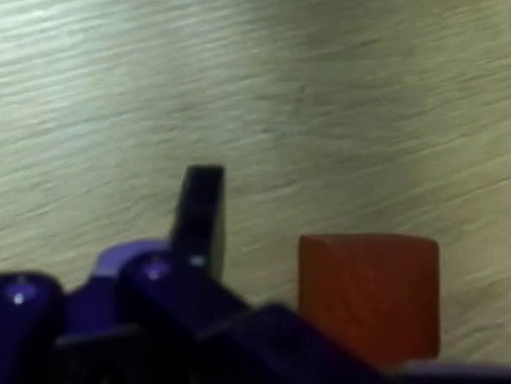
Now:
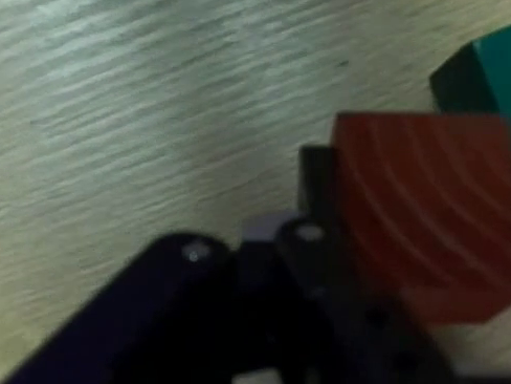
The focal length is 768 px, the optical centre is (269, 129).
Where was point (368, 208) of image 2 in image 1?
moved
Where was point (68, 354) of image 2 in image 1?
on the gripper
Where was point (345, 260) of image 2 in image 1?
on the gripper
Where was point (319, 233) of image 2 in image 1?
on the gripper
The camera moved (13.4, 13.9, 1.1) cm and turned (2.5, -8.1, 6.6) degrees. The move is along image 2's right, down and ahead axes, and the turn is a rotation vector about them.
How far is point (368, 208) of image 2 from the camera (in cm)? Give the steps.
Match in image 1: it moved, so can't triangulate
Depth by eye ≈ 16.7 cm
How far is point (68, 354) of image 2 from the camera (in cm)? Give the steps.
Match in image 1: it moves with the camera, so can't triangulate
Depth by eye ≈ 9.9 cm
